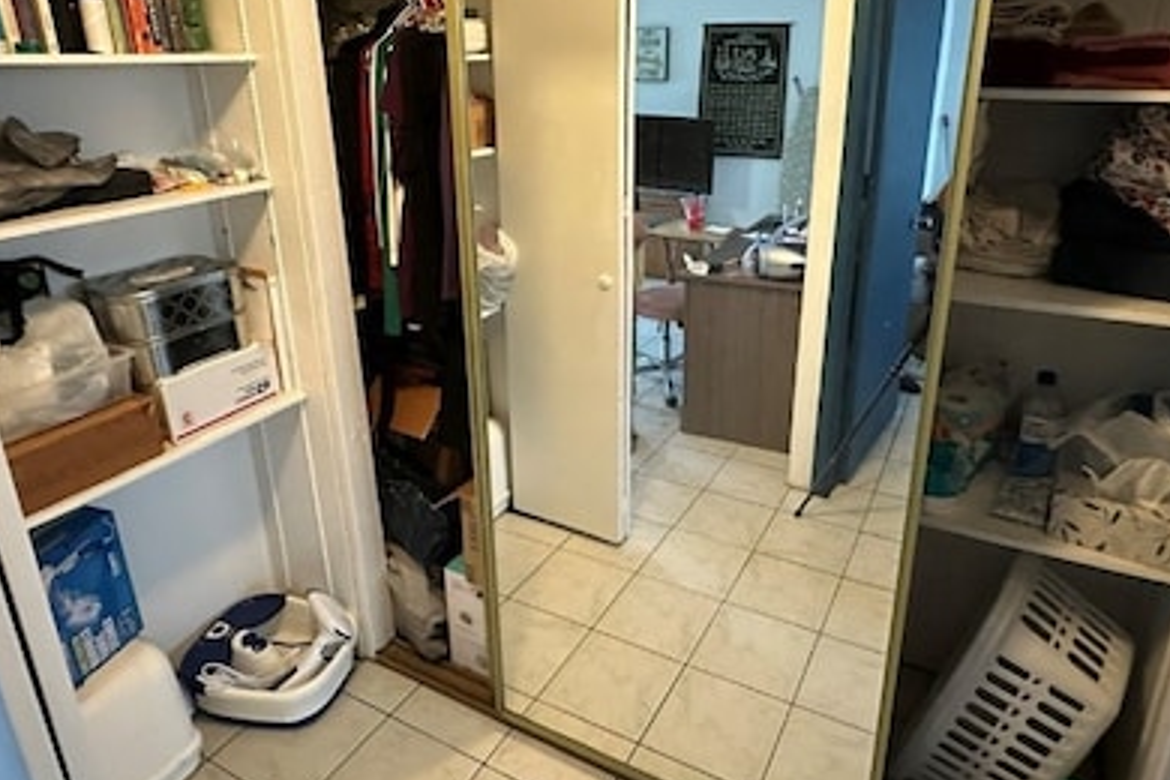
camera to the plastic bag at (1138, 448) distance pls
Answer in m.
Answer:
1.31 m
What's the 3D distance the blue storage box at (88, 586) to the storage container with lid at (169, 313)? Answer in m.
Answer:
0.44 m
Quick one: is the storage container with lid at (169, 313) under 0.093 m wide?
Answer:
no
At what distance from the camera does the blue storage box at (88, 586) appear? Answer in m.
Answer:
1.44 m
How far from the camera would you say the storage container with lid at (169, 313) is? Answer in m.
Answer:
1.42 m
